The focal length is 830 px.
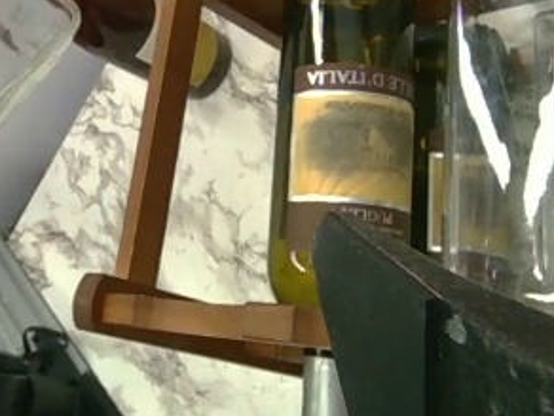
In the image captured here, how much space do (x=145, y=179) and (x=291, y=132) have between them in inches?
3.30

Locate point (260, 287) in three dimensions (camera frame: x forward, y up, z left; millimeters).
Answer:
(698, -65, 16)

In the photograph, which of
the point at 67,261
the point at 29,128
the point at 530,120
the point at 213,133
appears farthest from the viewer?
the point at 29,128

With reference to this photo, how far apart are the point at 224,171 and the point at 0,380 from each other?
27.1cm

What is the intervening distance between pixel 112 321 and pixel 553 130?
233 millimetres

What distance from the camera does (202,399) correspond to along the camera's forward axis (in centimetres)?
70.7

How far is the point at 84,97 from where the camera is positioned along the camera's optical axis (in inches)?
37.71

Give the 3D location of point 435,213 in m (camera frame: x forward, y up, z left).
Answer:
(0.481, -0.002, -0.084)

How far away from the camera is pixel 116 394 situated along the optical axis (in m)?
0.771

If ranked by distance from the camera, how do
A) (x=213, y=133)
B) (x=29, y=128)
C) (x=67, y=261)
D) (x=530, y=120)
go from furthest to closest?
(x=29, y=128), (x=67, y=261), (x=213, y=133), (x=530, y=120)

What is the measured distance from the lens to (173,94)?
46.0cm

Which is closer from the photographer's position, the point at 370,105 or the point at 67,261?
the point at 370,105

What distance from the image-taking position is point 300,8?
0.474 meters

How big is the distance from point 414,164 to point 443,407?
1.262 ft

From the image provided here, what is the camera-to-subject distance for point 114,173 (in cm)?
85.8

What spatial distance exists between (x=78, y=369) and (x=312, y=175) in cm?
45.3

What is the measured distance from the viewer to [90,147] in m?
0.901

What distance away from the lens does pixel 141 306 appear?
15.72 inches

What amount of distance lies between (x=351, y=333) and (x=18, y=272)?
2.769ft

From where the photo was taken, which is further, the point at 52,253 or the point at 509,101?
the point at 52,253

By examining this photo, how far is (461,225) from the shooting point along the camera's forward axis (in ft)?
1.429

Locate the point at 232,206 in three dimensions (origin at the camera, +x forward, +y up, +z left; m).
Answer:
(0.741, 0.002, 0.042)
